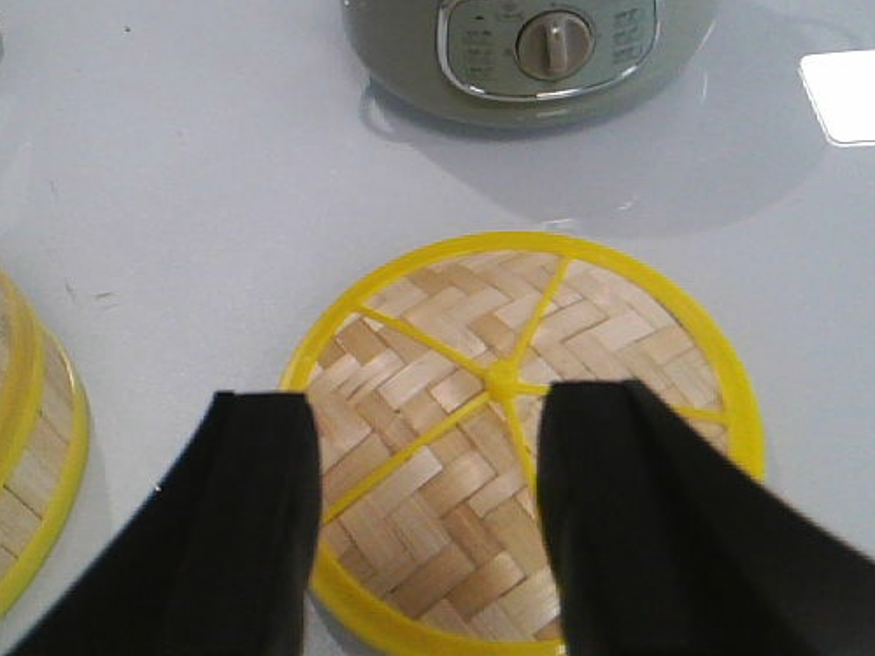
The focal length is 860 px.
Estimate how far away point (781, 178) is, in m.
0.500
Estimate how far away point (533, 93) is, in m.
0.490
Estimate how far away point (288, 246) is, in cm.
51.0
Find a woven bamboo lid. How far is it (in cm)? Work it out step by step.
Pixel: (426, 367)
Endpoints: (317, 592), (669, 280)
Size in pixels = sqrt((669 - 317)**2 + (592 - 280)**2) = 470 px
Physical size ~ 22.2 cm
Distance = focal length * physical size / size in pixels = 860 * 22.2 / 470 = 40.6 cm
